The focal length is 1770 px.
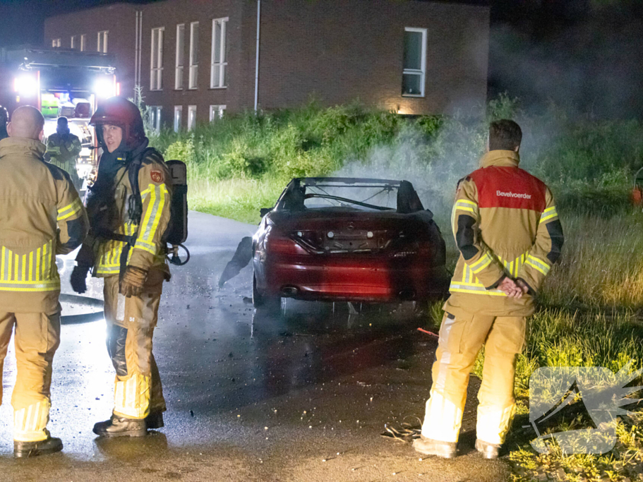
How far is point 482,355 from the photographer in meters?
13.4

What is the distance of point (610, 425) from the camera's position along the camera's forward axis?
10.3 metres

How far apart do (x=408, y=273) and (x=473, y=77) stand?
53.1 m

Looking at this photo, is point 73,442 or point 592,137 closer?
point 73,442

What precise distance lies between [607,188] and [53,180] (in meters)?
33.6

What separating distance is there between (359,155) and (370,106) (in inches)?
657

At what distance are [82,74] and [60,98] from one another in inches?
38.1

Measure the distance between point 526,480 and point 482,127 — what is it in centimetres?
4141

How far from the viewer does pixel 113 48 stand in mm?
76463

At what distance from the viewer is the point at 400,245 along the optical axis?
15.5 meters

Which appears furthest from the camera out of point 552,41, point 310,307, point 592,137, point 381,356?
point 552,41

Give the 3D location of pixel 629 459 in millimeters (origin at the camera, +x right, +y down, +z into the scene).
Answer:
(1624, 1148, 9322)

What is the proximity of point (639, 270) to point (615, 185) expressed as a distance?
77.6 ft

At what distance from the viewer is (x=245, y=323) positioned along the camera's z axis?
1620 cm

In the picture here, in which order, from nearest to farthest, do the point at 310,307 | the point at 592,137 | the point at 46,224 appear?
the point at 46,224 < the point at 310,307 < the point at 592,137

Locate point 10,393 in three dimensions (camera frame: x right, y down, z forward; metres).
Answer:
(-2.00, 0.98, 11.42)

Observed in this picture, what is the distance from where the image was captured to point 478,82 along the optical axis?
2688 inches

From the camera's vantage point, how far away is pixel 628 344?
1345 cm

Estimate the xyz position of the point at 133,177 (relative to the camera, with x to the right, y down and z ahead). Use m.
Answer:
(-1.00, -0.34, 9.43)

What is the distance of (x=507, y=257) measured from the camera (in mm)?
9179

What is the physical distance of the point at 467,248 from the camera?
895cm

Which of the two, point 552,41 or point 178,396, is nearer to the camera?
point 178,396
